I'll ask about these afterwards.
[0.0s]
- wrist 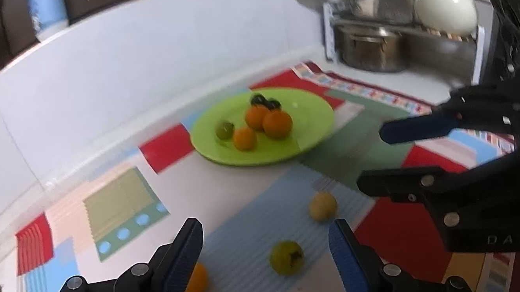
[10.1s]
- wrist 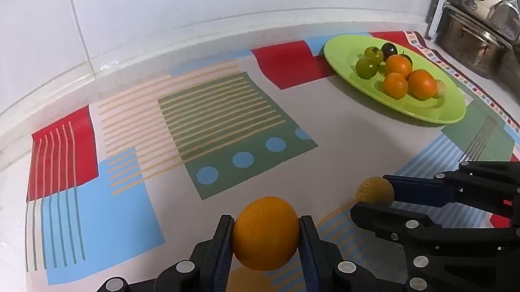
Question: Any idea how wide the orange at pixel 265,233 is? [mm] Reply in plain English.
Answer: roughly 30 mm

